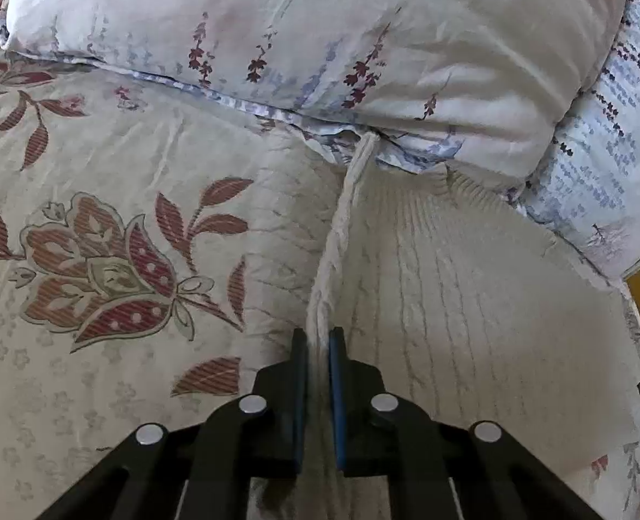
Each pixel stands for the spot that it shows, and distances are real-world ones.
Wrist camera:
point x=324, y=217 to point x=174, y=94 straight line	0.15 m.
measured distance point x=354, y=249 to point x=89, y=203	0.14 m.
measured distance point x=270, y=345 to point x=82, y=471	0.09 m.
